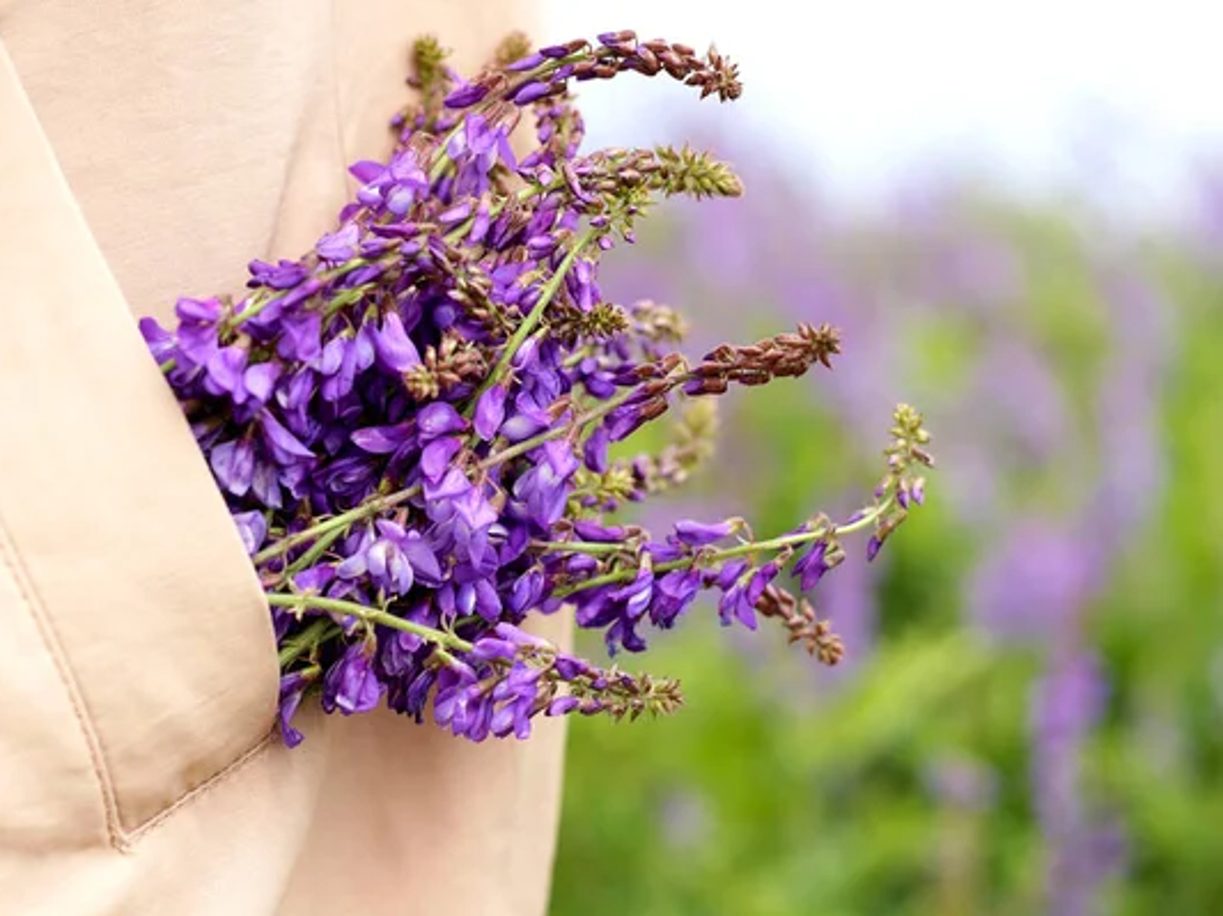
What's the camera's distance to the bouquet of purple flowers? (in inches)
21.0
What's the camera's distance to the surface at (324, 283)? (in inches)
20.4
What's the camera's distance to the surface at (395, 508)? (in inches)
21.2
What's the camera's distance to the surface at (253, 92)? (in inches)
22.0
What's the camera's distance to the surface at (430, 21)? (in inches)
23.9
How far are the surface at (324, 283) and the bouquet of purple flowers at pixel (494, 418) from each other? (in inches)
1.8
